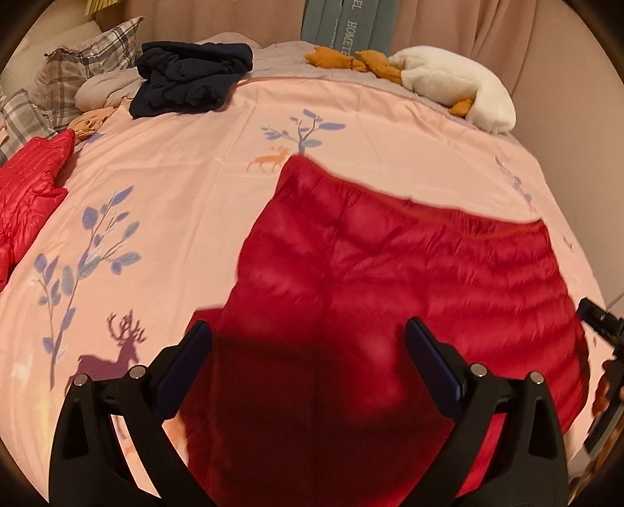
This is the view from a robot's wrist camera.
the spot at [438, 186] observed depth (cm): 35.8
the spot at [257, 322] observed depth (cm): 11.6
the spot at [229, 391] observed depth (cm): 9.4
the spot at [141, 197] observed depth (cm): 26.1
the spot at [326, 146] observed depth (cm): 37.7
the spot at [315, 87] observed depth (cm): 45.7
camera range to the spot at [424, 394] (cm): 9.6
